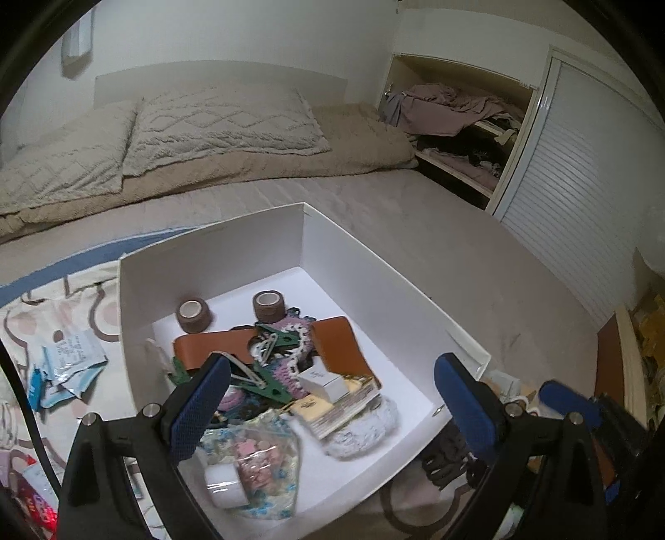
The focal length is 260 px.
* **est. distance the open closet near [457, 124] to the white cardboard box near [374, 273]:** 39 in
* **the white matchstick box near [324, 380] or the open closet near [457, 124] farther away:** the open closet
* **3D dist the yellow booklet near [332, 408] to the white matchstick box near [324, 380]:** 1 in
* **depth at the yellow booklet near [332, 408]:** 8 in
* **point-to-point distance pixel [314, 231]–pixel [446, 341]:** 9 in
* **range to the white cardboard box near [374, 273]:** 11 in
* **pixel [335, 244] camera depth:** 13 in
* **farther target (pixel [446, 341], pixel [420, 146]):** pixel [420, 146]
